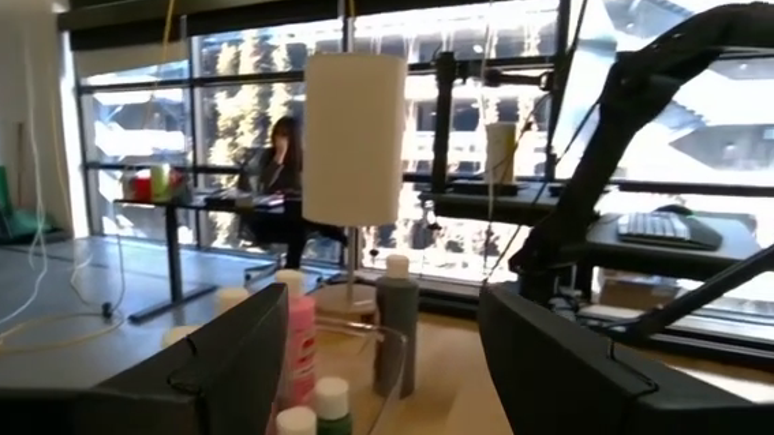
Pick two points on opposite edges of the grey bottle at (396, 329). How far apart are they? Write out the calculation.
True size ≈ 14.1 cm
Endpoints: (395, 379), (398, 255)
Apparent size = √((398 - 395)² + (379 - 255)²) = 124 px
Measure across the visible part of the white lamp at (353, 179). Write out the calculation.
True size ≈ 38.4 cm
Endpoints: (351, 310), (355, 53)
Apparent size = √((355 - 351)² + (310 - 53)²) = 257 px
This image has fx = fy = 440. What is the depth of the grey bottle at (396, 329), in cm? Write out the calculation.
Distance = focal length · true size / apparent size = 440 · 14.1 / 124 = 50.0 cm
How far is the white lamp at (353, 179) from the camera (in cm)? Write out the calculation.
Distance = focal length · true size / apparent size = 440 · 38.4 / 257 = 65.7 cm
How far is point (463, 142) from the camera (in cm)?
304.6
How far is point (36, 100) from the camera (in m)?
4.23
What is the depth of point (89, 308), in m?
2.89
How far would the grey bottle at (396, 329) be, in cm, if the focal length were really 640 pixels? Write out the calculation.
Distance = focal length · true size / apparent size = 640 · 14.1 / 124 = 72.8 cm
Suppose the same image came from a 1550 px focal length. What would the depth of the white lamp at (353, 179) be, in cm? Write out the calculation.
Distance = focal length · true size / apparent size = 1550 · 38.4 / 257 = 231.6 cm
